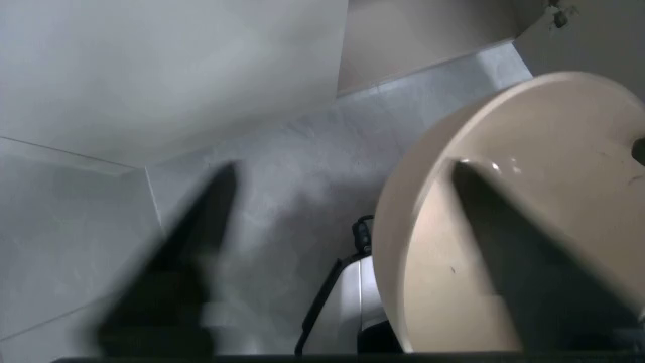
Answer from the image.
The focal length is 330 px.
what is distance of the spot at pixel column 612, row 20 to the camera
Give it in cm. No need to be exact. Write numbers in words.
forty-six centimetres
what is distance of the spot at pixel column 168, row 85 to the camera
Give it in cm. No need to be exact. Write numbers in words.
thirty-five centimetres
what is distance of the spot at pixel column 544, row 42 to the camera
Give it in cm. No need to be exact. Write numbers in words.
fifty-seven centimetres
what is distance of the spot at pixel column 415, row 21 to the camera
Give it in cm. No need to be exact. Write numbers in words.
sixty-two centimetres
